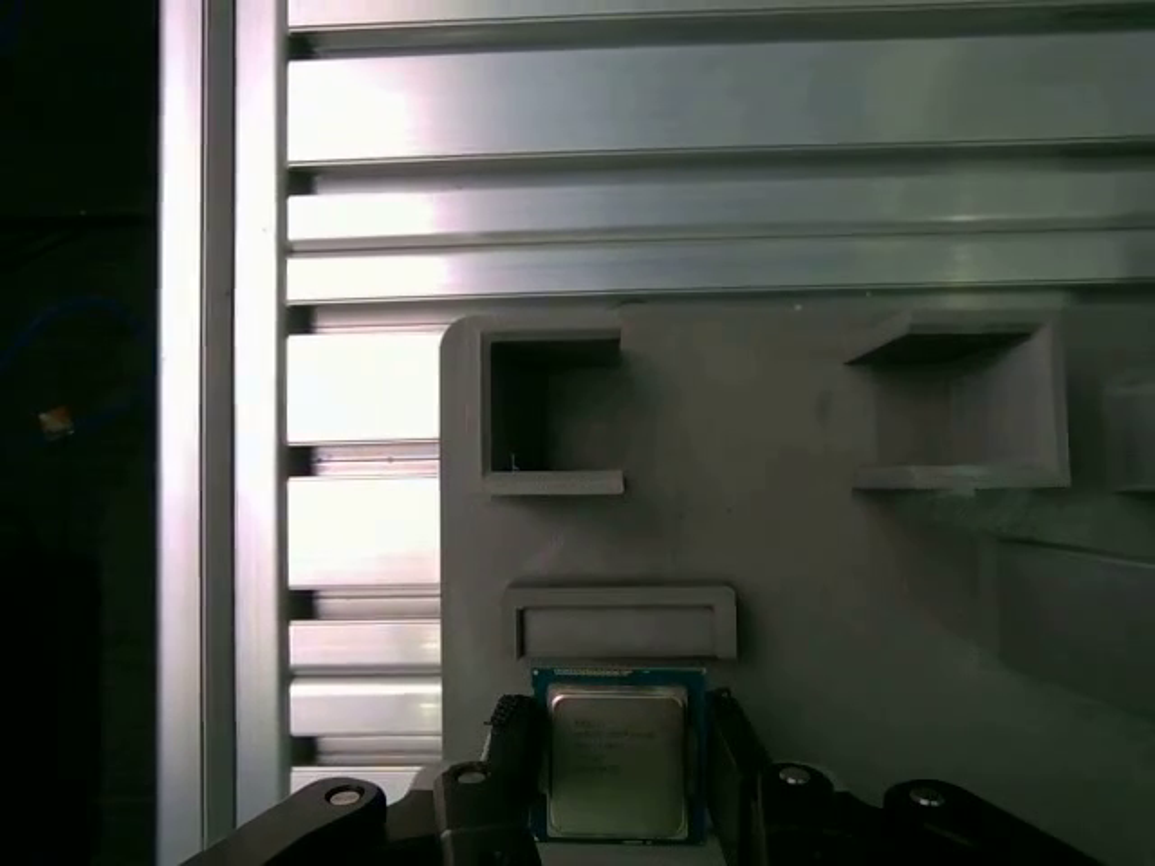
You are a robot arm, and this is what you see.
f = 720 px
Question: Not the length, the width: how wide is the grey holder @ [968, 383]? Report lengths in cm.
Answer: About 4.6 cm, judging by the image.

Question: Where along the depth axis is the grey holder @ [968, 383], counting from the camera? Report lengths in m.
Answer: Looks like 0.175 m.

